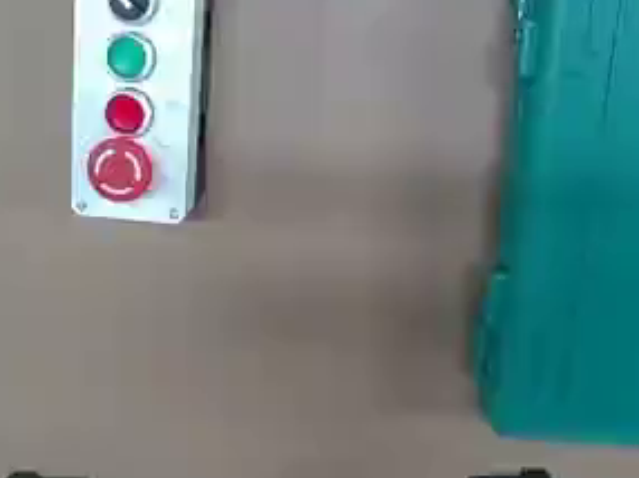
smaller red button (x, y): 128,115
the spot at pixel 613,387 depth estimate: 548 mm
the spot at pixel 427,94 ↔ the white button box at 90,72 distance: 218 mm
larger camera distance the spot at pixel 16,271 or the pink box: pink box not found
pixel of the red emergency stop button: 119,170
